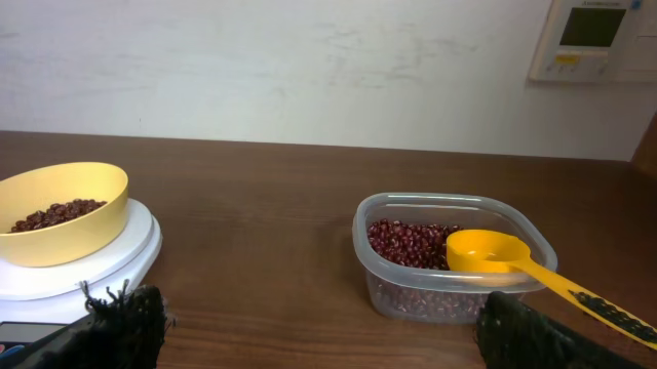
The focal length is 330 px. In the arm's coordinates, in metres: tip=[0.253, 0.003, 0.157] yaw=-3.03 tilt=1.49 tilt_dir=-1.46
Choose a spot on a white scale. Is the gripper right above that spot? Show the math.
White scale: at (42, 297)
Spot straight below the gripper: below the image
Offset right in the image: about -0.224 m
Offset up in the image: about 0.119 m
Image right, in the arm's axes = (cos(yaw), sin(yaw)) = (cos(-3.03), sin(-3.03)) = (-0.994, -0.111)
Image up, in the arm's axes = (-sin(yaw), cos(yaw)) = (0.111, -0.994)
Move = offset right * image right + offset up * image up = -0.224 * (-0.994, -0.111) + 0.119 * (0.111, -0.994) = (0.236, -0.093) m
Target = tip + move = (0.253, 0.003) + (0.236, -0.093) = (0.489, -0.090) m
Length of the move = sqrt(0.236^2 + (-0.093)^2) = 0.254 m
Lined up (within 0.02 m)? 0.254 >= 0.02, so no
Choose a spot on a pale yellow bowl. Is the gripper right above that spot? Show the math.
Pale yellow bowl: at (48, 246)
Spot straight below the gripper: below the image
Offset right in the image: about -0.217 m
Offset up in the image: about 0.135 m
Image right, in the arm's axes = (cos(yaw), sin(yaw)) = (cos(-3.03), sin(-3.03)) = (-0.994, -0.111)
Image up, in the arm's axes = (-sin(yaw), cos(yaw)) = (0.111, -0.994)
Move = offset right * image right + offset up * image up = -0.217 * (-0.994, -0.111) + 0.135 * (0.111, -0.994) = (0.231, -0.110) m
Target = tip + move = (0.253, 0.003) + (0.231, -0.110) = (0.484, -0.107) m
Length of the move = sqrt(0.231^2 + (-0.110)^2) = 0.256 m
Lined up (within 0.02 m)? 0.256 >= 0.02, so no
